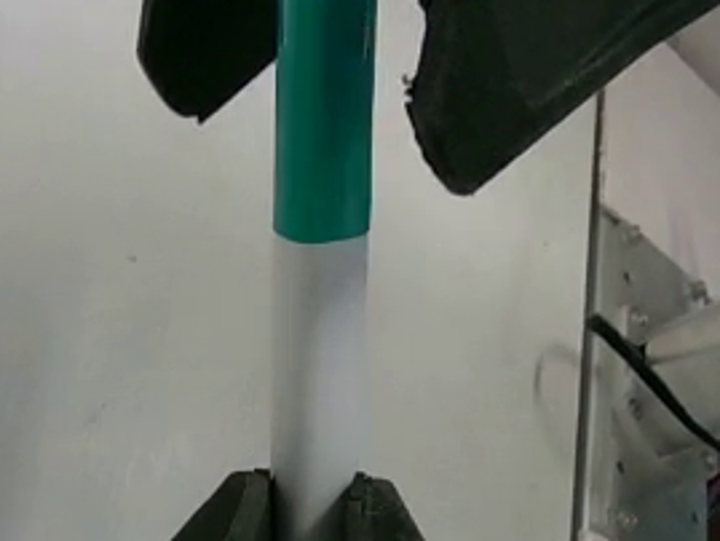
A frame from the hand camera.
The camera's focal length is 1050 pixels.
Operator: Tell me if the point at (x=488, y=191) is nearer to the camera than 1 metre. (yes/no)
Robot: yes
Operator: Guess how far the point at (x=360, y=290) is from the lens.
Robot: 0.140 metres
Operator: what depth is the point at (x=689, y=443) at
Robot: 0.539 metres
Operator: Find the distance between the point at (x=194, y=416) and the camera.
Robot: 0.362 metres
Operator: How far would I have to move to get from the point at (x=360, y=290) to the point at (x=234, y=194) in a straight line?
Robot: 0.286 metres
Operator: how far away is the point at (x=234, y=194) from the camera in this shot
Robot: 0.420 metres
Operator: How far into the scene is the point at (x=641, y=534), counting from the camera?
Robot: 0.497 metres
